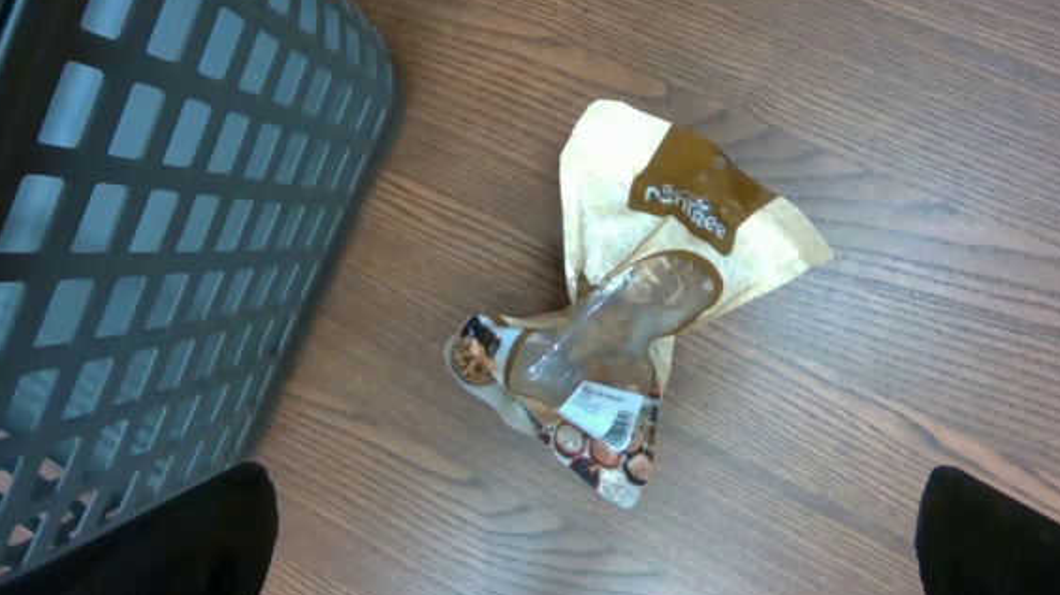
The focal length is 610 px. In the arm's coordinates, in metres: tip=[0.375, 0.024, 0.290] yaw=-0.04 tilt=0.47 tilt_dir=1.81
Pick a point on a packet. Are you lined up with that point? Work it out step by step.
Packet: at (686, 241)
Where the gripper would land: (648, 343)
Error right in the image ~ 0.020 m
Error up in the image ~ 0.056 m
Image right, in the arm's axes = (cos(yaw), sin(yaw)) = (cos(-0.04), sin(-0.04)) = (0.999, -0.040)
Image up, in the arm's axes = (-sin(yaw), cos(yaw)) = (0.040, 0.999)
Move = error right * image right + error up * image up = 0.020 * (0.999, -0.040) + 0.056 * (0.040, 0.999) = (0.022, 0.055) m
Target = tip + move = (0.375, 0.024) + (0.022, 0.055) = (0.397, 0.079) m
Length of the move = sqrt(0.022**2 + 0.055**2) = 0.059 m
Lined up (within 0.02 m)? 0.059 >= 0.02, so no
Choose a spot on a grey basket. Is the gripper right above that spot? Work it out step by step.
Grey basket: at (196, 95)
Where the gripper would land: (648, 343)
Error right in the image ~ -0.171 m
Error up in the image ~ 0.104 m
Image right, in the arm's axes = (cos(yaw), sin(yaw)) = (cos(-0.04), sin(-0.04)) = (0.999, -0.040)
Image up, in the arm's axes = (-sin(yaw), cos(yaw)) = (0.040, 0.999)
Move = error right * image right + error up * image up = -0.171 * (0.999, -0.040) + 0.104 * (0.040, 0.999) = (-0.167, 0.111) m
Target = tip + move = (0.375, 0.024) + (-0.167, 0.111) = (0.208, 0.135) m
Length of the move = sqrt((-0.167)**2 + 0.111**2) = 0.201 m
Lined up (within 0.02 m)? 0.201 >= 0.02, so no
